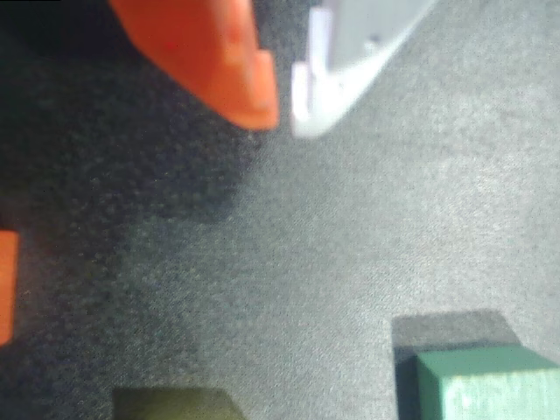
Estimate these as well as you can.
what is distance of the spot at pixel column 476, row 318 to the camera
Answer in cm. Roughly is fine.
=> 16 cm.
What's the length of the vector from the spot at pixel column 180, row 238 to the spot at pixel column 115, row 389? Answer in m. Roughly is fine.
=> 0.05 m.
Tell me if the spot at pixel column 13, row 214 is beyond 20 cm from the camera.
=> No.
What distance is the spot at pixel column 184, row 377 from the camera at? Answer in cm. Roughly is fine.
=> 15 cm.
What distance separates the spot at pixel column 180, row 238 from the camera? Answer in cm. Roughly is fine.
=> 15 cm.
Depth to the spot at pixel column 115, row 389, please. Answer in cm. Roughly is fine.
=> 15 cm.
